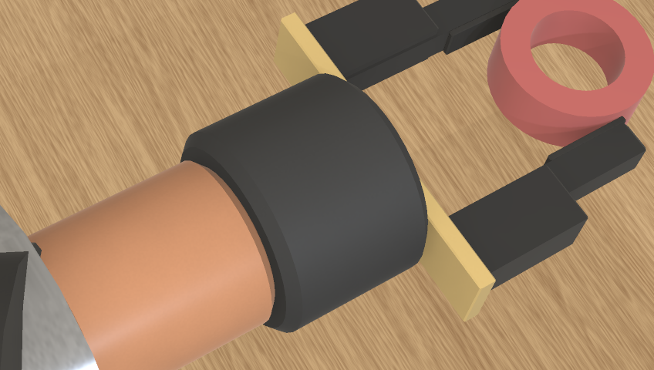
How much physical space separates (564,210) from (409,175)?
0.056 m

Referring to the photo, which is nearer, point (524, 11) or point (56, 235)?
point (56, 235)

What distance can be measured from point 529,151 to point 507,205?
1.217 m

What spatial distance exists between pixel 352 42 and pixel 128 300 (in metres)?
0.123

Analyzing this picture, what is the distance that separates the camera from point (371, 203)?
16.92 inches

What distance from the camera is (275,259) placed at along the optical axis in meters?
0.422

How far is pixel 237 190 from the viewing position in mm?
424

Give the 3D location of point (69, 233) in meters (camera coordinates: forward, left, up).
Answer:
(0.415, 0.071, -0.013)

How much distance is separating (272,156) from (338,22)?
0.075 metres

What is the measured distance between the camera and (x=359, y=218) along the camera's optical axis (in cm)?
42.8

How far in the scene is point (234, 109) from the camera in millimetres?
1683

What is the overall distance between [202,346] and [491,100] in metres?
1.293

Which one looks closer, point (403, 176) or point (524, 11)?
point (403, 176)

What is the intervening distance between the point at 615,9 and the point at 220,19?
1266mm

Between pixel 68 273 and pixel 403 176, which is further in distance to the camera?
pixel 403 176

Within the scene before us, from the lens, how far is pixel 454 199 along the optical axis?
64.27 inches

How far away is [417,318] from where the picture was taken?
61.66 inches

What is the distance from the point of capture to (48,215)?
1618 mm

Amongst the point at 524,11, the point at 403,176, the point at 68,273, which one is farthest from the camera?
the point at 524,11

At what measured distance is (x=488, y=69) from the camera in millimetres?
501

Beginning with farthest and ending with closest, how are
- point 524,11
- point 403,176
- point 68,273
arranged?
point 524,11 → point 403,176 → point 68,273

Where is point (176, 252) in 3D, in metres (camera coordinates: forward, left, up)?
(0.413, 0.042, -0.019)

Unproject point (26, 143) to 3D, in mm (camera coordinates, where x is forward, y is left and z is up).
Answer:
(1659, 334, 46)
